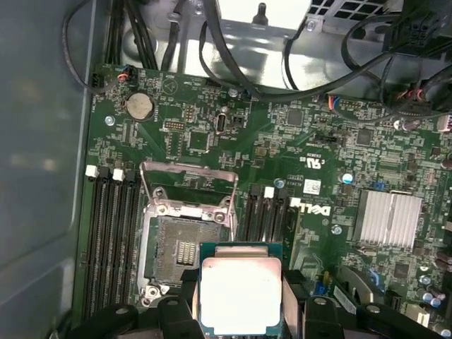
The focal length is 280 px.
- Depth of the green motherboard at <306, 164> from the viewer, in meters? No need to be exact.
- It's 0.23 meters away.
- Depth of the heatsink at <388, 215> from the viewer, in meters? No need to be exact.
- It's 0.22 meters away.
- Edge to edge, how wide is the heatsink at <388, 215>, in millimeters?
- Looks like 47 millimeters.
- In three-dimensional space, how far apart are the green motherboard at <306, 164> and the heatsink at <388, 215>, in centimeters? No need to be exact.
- roughly 8 centimeters
